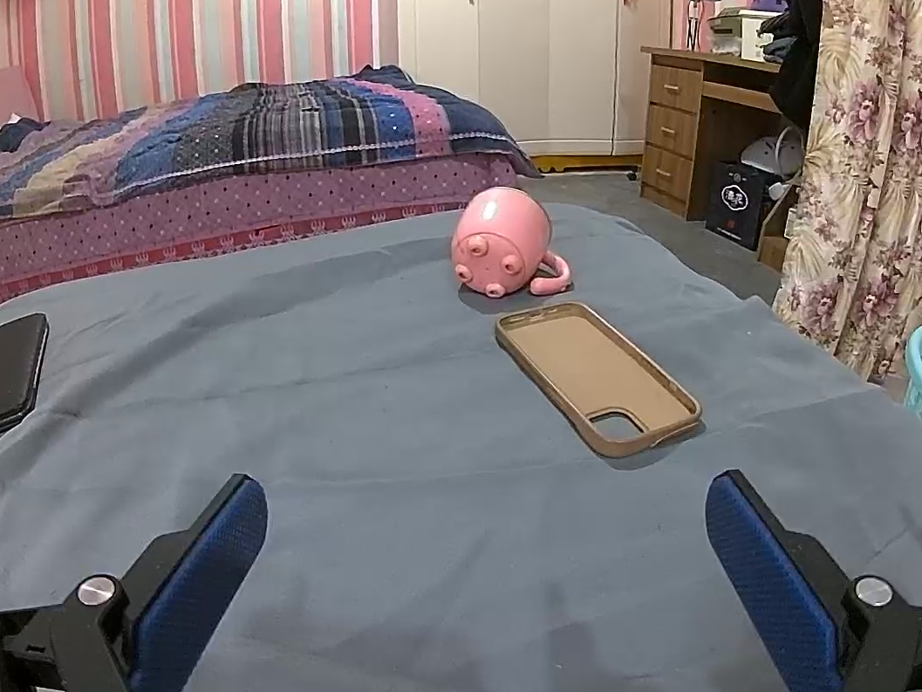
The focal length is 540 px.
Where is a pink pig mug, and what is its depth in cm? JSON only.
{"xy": [500, 247], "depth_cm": 41.6}
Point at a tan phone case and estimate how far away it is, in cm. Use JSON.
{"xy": [577, 358], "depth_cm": 35.8}
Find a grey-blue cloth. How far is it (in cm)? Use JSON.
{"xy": [485, 668], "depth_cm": 17.6}
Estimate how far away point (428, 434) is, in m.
0.30
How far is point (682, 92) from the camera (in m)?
2.06
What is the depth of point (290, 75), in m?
2.76
